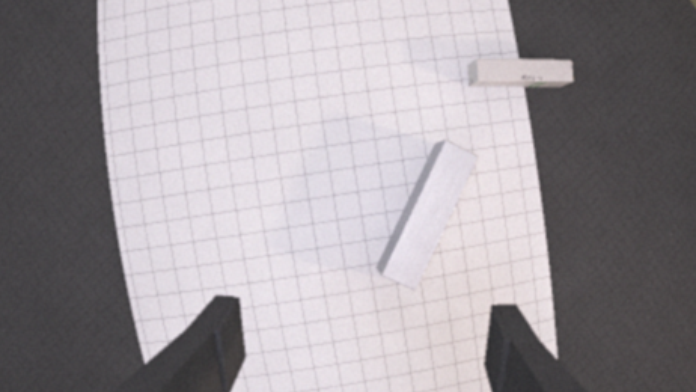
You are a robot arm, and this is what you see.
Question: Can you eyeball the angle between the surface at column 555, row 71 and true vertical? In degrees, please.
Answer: Approx. 90°.

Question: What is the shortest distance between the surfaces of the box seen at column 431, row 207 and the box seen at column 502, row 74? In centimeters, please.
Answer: Approx. 6.3 centimeters.

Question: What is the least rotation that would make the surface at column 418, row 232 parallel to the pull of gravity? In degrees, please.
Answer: Approx. 90°.

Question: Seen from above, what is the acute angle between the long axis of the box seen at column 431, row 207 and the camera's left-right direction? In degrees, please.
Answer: Approx. 64°.

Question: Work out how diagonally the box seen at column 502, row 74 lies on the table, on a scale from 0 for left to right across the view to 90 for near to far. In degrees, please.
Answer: Approx. 3°.

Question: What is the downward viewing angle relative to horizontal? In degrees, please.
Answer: Approx. 87°.

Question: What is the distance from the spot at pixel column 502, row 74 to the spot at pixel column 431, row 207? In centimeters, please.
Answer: Approx. 13.7 centimeters.

